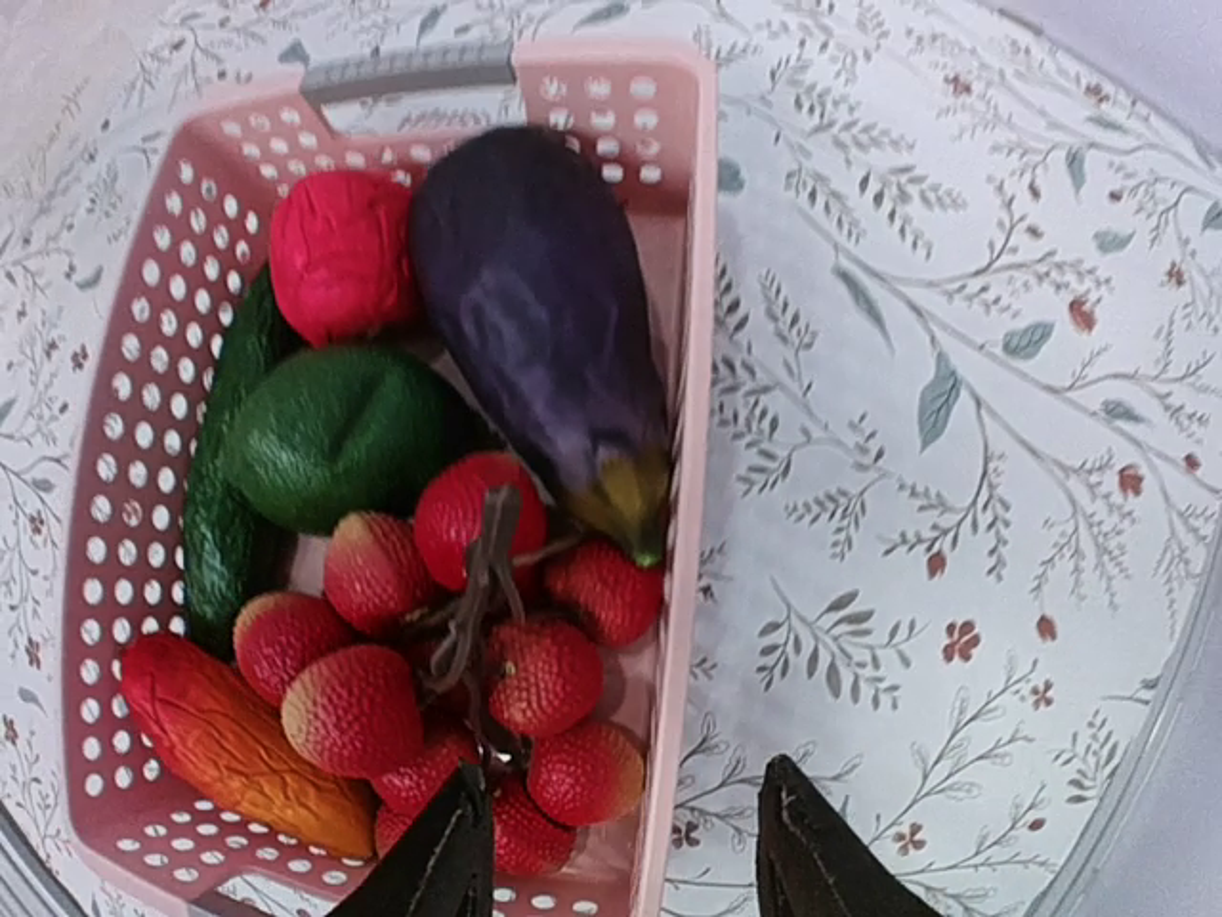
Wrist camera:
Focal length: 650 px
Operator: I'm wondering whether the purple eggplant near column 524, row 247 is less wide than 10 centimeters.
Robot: yes
